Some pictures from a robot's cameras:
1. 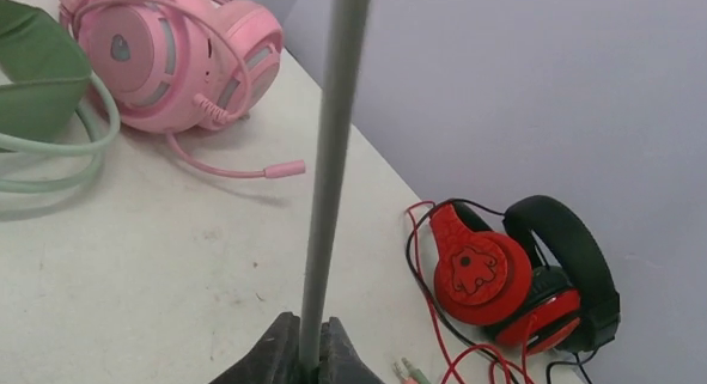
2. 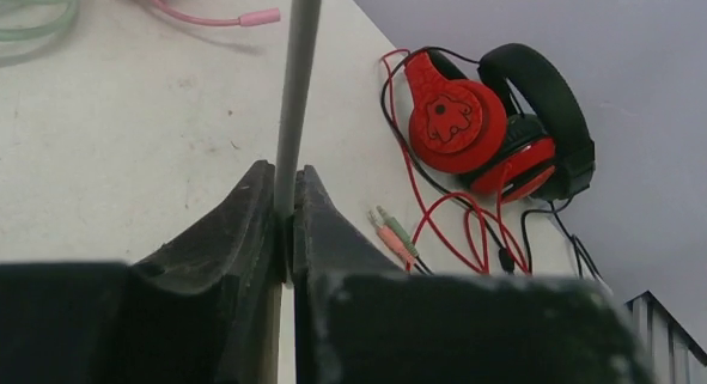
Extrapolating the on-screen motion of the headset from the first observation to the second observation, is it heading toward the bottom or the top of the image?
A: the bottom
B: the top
B
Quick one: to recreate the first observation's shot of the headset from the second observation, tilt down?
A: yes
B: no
B
